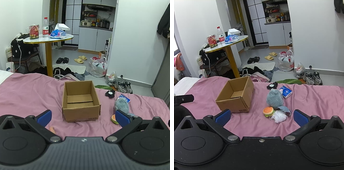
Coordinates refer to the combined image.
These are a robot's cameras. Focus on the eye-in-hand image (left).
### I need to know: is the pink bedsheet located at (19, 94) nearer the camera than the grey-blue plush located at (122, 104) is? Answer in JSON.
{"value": false}

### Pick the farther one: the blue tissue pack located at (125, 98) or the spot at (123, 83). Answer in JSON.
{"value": "spot at (123, 83)"}

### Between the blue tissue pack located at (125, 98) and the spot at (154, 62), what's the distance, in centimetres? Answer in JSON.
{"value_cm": 132}

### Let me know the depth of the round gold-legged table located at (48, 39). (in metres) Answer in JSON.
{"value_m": 0.77}

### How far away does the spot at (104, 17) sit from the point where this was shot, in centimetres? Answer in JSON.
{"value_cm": 232}

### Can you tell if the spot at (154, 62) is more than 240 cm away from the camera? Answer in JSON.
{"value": false}

